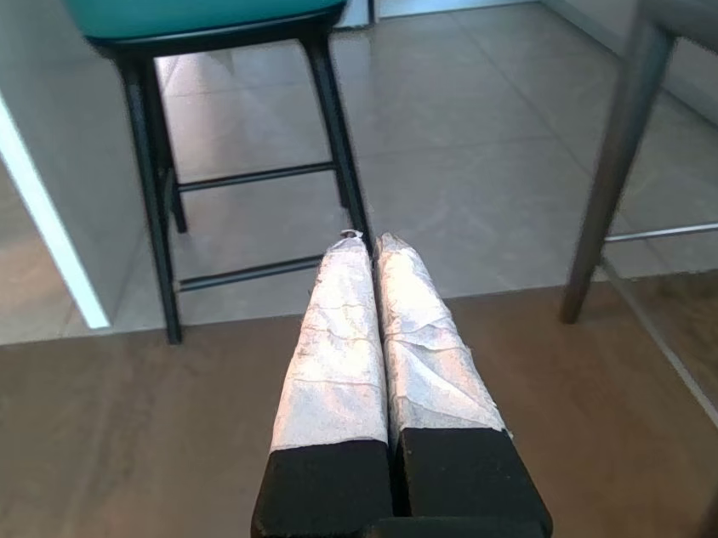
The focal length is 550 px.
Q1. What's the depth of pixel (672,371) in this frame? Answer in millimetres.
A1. 955 millimetres.

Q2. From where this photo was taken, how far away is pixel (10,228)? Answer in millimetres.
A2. 1390 millimetres.

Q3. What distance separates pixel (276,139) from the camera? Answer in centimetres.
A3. 169.8 centimetres.

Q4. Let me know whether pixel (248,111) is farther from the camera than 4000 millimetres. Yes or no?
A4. No.

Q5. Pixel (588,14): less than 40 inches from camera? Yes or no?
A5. No.

